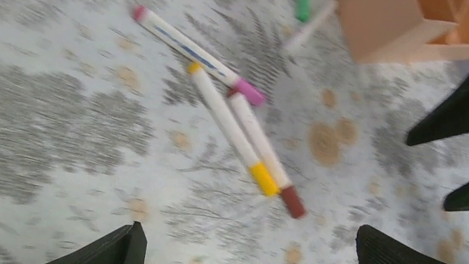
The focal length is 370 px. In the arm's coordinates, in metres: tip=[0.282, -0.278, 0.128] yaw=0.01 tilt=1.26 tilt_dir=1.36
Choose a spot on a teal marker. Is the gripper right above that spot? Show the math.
Teal marker: at (303, 11)
Going straight down, the gripper lands at: (152, 256)
Error right in the picture ≈ 0.137 m
Error up in the picture ≈ 0.267 m
Picture right, in the arm's axes = (cos(yaw), sin(yaw)) = (cos(0.01), sin(0.01)) = (1.000, 0.010)
Picture up, in the arm's axes = (-sin(yaw), cos(yaw)) = (-0.010, 1.000)
Move = error right · picture right + error up · picture up = 0.137 · (1.000, 0.010) + 0.267 · (-0.010, 1.000) = (0.134, 0.268) m
Goal = tip + move = (0.282, -0.278) + (0.134, 0.268) = (0.416, -0.010) m
Distance to move = √(0.134² + 0.268²) = 0.300 m
Lined up (within 0.02 m)? 0.300 ≥ 0.02, so no
